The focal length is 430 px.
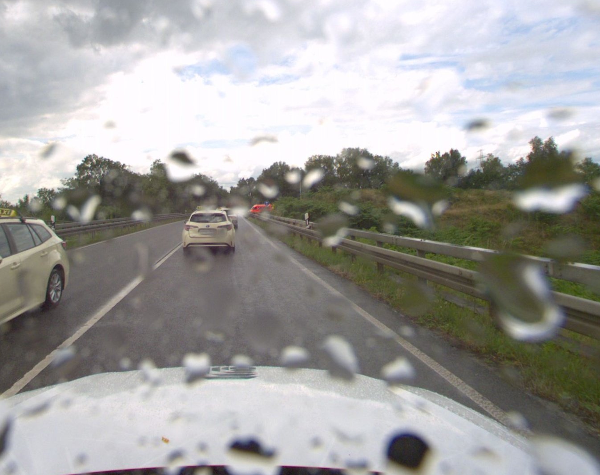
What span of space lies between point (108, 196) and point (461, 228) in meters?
55.7

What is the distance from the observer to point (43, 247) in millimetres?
5828

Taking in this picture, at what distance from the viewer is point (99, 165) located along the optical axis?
71524mm

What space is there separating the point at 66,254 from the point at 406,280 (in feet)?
22.2

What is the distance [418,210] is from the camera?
70.8m

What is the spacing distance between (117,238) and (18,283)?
16.8m

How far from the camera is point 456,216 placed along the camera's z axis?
226 feet

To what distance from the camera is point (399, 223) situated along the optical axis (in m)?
45.4

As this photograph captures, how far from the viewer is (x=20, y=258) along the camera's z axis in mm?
4966

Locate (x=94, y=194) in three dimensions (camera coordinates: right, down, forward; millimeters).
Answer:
(-37406, -7585, 72842)

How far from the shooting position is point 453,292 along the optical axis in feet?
21.3

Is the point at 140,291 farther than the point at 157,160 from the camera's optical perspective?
No

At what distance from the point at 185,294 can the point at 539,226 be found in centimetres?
7187

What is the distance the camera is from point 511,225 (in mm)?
68815

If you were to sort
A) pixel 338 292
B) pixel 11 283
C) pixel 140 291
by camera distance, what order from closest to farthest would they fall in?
pixel 11 283
pixel 140 291
pixel 338 292

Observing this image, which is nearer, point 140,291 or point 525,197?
point 140,291

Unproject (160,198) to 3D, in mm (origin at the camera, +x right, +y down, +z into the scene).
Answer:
(-20560, -5535, 60355)

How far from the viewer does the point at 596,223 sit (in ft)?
238

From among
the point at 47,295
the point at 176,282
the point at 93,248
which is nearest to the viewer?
the point at 47,295

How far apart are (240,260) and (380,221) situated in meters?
33.6

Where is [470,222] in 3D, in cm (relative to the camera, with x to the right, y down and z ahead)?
(2273, -226, 6558)

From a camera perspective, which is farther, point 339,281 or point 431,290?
point 339,281

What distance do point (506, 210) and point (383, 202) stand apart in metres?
18.4
